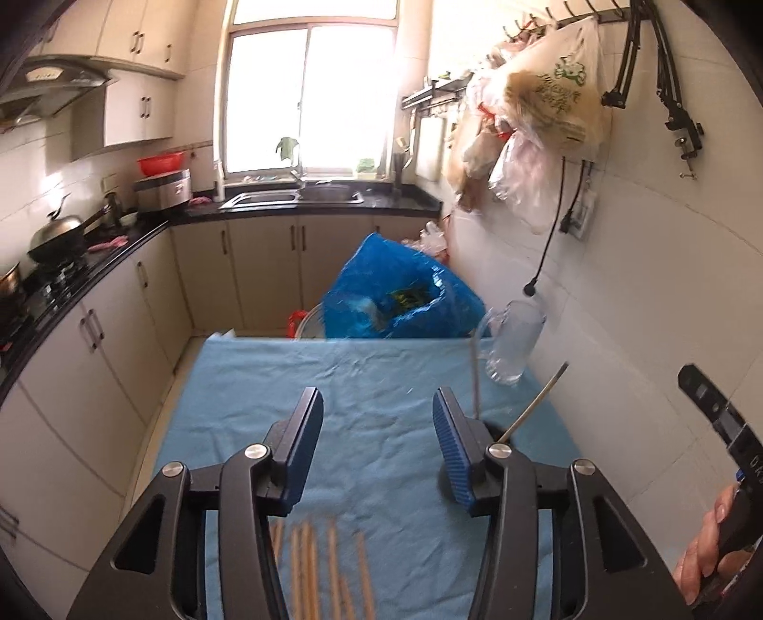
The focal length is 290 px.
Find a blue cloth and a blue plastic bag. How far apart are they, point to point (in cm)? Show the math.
Blue cloth: at (377, 459), depth ≈ 39.6 cm
Blue plastic bag: at (385, 272), depth ≈ 84.6 cm
Difference across the image ≈ 34.2 cm
Depth difference = 84.6 - 39.6 = 45.0 cm
Distance = sqrt(difference across the image^2 + depth difference^2) = sqrt(34.2^2 + 45.0^2) = 56.5 cm
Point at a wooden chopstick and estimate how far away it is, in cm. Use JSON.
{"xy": [358, 537], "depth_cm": 29.3}
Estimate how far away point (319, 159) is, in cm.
175.6
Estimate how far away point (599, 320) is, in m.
0.494
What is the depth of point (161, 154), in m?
1.372
